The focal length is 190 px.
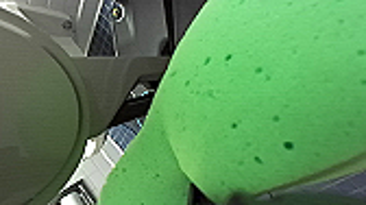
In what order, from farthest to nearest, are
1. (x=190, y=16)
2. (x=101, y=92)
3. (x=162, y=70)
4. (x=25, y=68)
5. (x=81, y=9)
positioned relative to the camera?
1. (x=81, y=9)
2. (x=190, y=16)
3. (x=162, y=70)
4. (x=101, y=92)
5. (x=25, y=68)

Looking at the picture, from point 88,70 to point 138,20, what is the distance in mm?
455

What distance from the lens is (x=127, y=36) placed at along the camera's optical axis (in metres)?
0.612

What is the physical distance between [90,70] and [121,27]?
502 millimetres

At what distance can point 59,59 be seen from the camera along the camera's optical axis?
127 millimetres

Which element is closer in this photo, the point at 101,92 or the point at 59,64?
the point at 59,64

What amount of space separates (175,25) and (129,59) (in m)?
0.366

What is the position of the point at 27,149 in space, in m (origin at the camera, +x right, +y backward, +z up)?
(-0.089, -0.111, -0.027)

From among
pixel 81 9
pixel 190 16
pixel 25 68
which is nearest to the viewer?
pixel 25 68

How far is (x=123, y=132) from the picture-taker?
1095 mm

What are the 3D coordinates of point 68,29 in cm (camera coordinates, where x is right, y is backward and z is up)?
(-54.0, -93.7, 37.0)

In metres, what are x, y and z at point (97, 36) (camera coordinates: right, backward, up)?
(-0.433, -1.015, 0.365)

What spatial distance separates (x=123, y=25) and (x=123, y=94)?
48.9 cm

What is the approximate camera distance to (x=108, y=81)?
19.5 centimetres

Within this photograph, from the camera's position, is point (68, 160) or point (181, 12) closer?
point (68, 160)

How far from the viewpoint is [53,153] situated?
12.2 centimetres

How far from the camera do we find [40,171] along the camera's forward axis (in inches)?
4.59

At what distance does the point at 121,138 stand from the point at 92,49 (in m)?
0.531

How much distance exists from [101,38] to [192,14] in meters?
0.673

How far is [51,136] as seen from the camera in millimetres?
121

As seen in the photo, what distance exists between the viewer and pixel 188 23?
0.509 meters

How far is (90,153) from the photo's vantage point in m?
0.703
